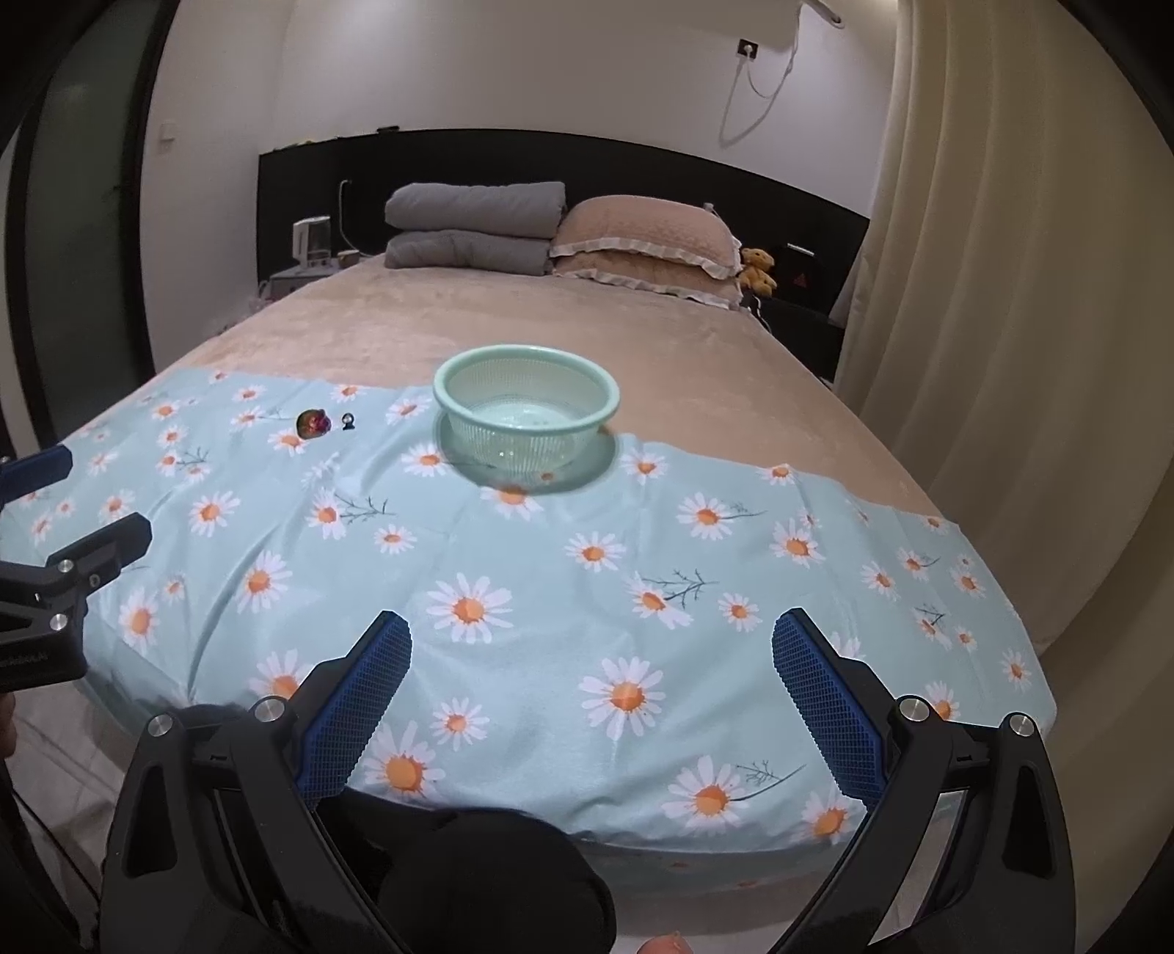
Before I pick it up, is the basket at 523,409 wider than 10 cm? Return a boolean. Answer: True
Of the two, the teddy bear at 756,263 and the basket at 523,409, which one is farther back? Answer: teddy bear
